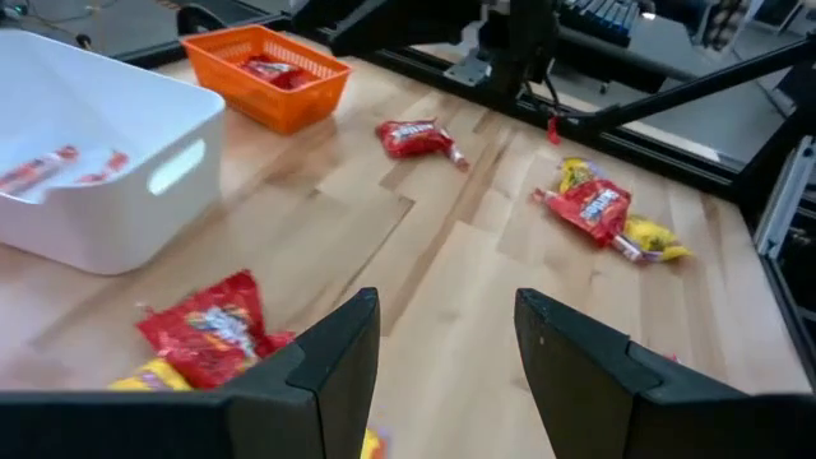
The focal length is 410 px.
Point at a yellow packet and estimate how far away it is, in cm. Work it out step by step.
Position in the image: (650, 236)
Opposite edges: (624, 228), (680, 256)
Span in pixels = sqrt((680 - 624)^2 + (256 - 228)^2) = 63 px
True span: about 6.0 cm
Distance from the camera = focal length * true span / span in pixels = 410 * 6.0 / 63 = 39.0 cm
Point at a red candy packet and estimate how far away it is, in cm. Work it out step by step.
Position in the image: (412, 139)
Opposite edges: (376, 132), (455, 146)
Span in pixels = sqrt((455 - 376)^2 + (146 - 132)^2) = 80 px
True span: about 9.3 cm
Distance from the camera = focal length * true span / span in pixels = 410 * 9.3 / 80 = 47.7 cm
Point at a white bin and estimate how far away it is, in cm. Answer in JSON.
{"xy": [83, 101], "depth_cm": 34.0}
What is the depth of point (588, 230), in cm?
40.9
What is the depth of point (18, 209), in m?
0.23
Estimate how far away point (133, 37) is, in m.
2.49
